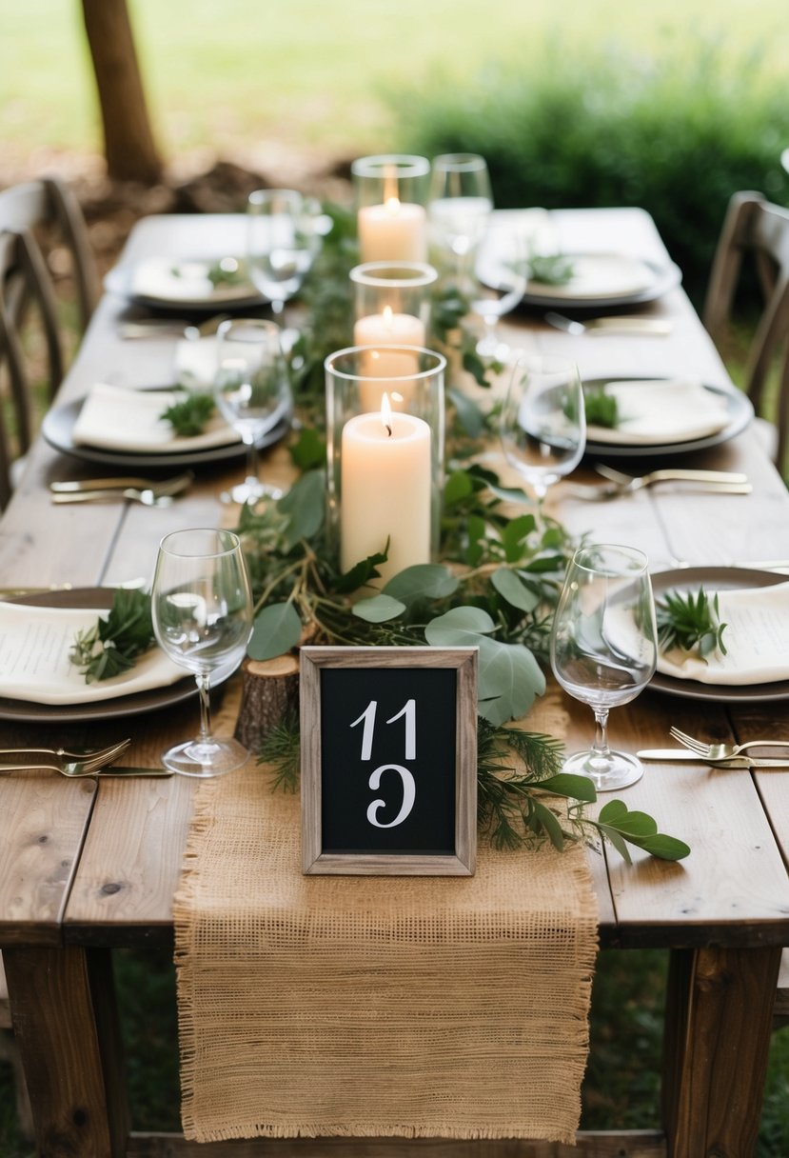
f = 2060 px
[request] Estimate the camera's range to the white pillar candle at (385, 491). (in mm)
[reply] About 1939 millimeters from the camera.
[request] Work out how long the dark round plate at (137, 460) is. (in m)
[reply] 0.277 meters, roughly.
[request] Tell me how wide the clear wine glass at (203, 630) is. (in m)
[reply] Looks like 0.085 meters.
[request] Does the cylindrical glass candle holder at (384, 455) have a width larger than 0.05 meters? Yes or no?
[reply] Yes.
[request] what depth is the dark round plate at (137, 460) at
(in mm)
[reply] 2415 millimeters or so.
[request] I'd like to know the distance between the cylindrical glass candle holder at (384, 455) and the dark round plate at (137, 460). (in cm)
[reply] Estimated: 56.4 centimeters.
